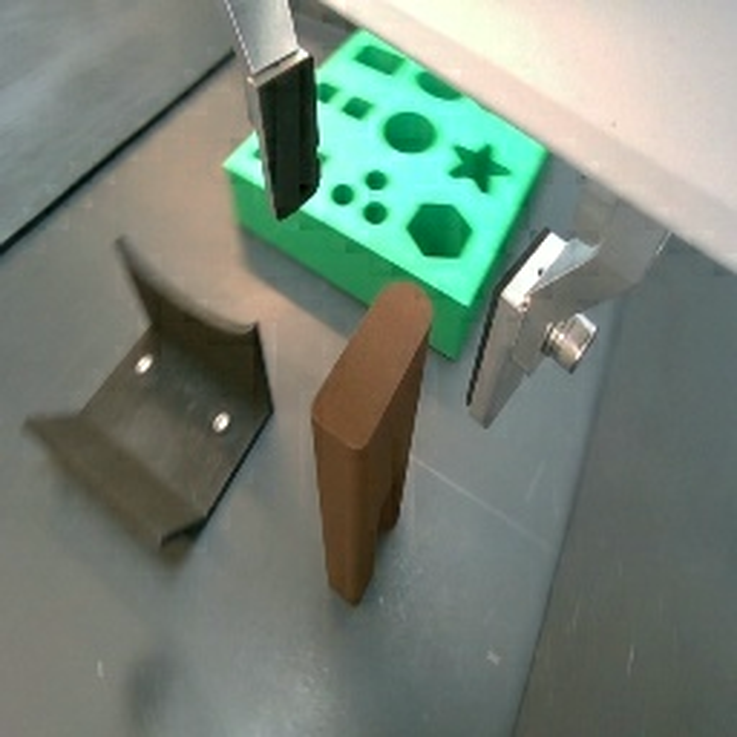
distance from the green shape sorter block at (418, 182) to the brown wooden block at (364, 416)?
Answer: 26.0 centimeters
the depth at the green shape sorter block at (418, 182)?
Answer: 37.8 centimeters
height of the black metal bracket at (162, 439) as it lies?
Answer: 6.1 centimeters
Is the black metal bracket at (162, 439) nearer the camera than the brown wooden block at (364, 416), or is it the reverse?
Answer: The brown wooden block
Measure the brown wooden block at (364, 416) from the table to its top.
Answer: 15.1 centimeters
